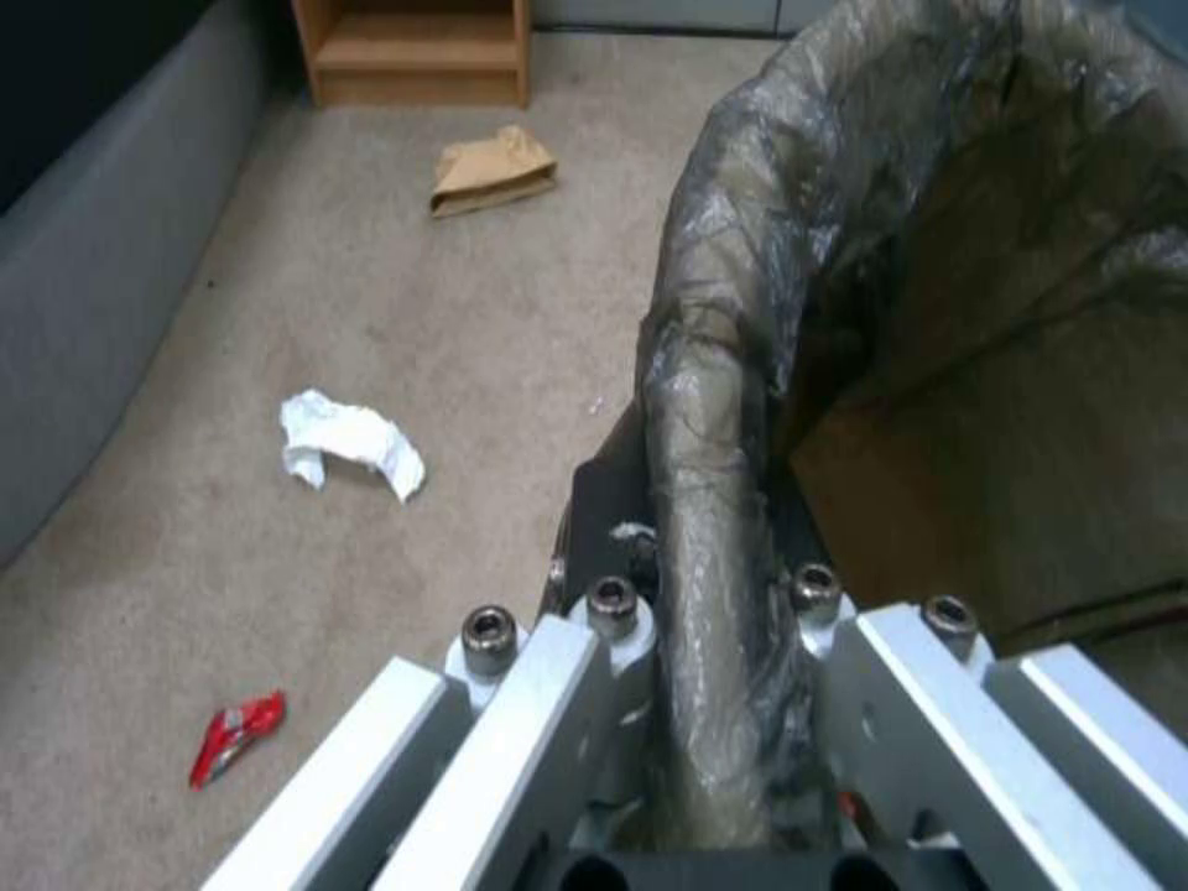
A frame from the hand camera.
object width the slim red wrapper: 3.4 cm
